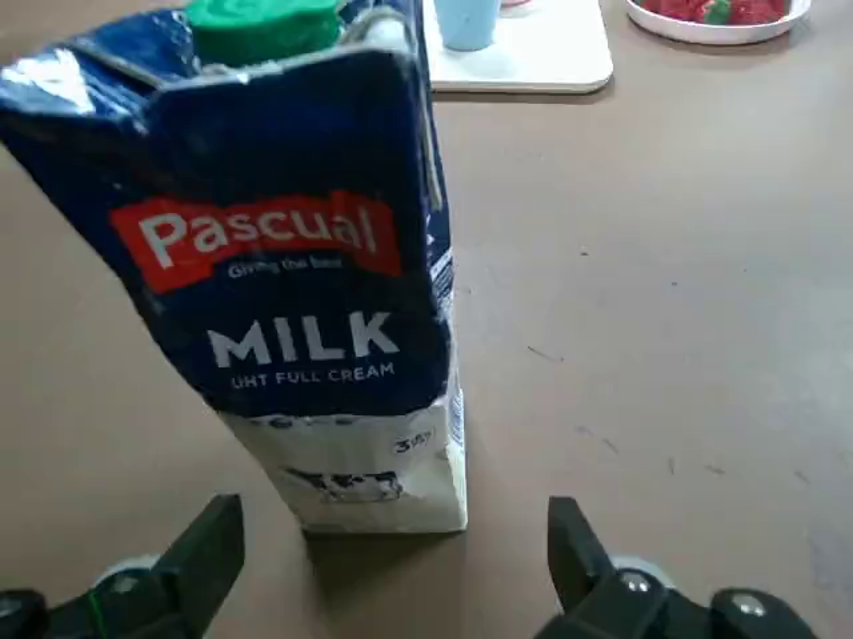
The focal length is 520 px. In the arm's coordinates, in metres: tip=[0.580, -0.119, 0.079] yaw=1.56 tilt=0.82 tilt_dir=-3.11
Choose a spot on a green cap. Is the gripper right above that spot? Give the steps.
Green cap: pixel (235, 32)
Going straight down, the gripper lands at: (416, 572)
Error right in the picture: about -0.023 m
Error up in the picture: about 0.046 m
Picture right, in the arm's axes = (cos(yaw), sin(yaw)) = (cos(1.56), sin(1.56)) = (0.011, 1.000)
Picture up, in the arm's axes = (-sin(yaw), cos(yaw)) = (-1.000, 0.011)
Move = error right * picture right + error up * picture up = -0.023 * (0.011, 1.000) + 0.046 * (-1.000, 0.011) = (-0.046, -0.022) m
New position = tip + move = (0.580, -0.119) + (-0.046, -0.022) = (0.534, -0.141) m
Distance to move = sqrt((-0.046)^2 + (-0.022)^2) = 0.051 m
Lined up (within 0.02 m)? 0.051 >= 0.02, so no
